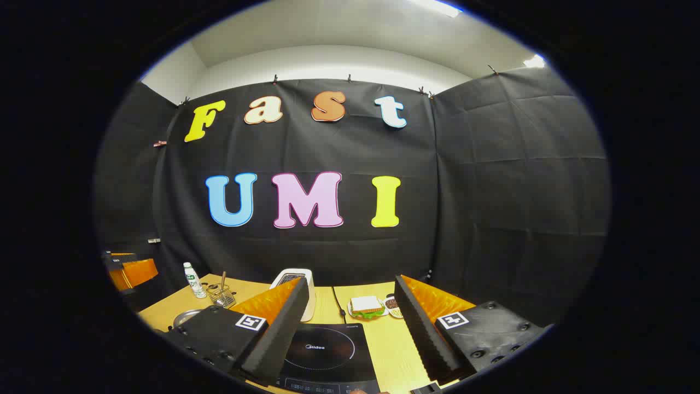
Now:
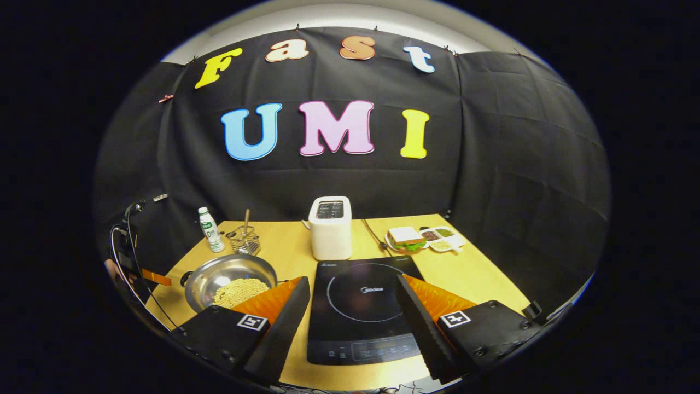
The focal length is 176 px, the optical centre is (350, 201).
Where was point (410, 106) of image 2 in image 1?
[380, 172]
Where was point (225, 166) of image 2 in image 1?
[209, 226]
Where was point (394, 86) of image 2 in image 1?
[364, 150]
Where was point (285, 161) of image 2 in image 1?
[261, 231]
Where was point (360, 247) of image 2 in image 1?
[322, 312]
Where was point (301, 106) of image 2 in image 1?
[273, 178]
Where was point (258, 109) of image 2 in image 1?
[236, 178]
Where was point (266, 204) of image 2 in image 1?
[244, 266]
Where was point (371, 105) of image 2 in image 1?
[339, 176]
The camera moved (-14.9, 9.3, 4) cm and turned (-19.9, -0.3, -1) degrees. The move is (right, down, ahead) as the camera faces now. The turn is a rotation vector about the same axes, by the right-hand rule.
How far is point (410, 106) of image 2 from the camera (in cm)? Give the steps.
Same point in image 1: (380, 172)
Lens distortion: too large to triangulate
Depth ≈ 76.7 cm
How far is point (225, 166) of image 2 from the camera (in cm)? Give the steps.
Same point in image 1: (209, 226)
Lens distortion: too large to triangulate
Depth ≈ 73.1 cm
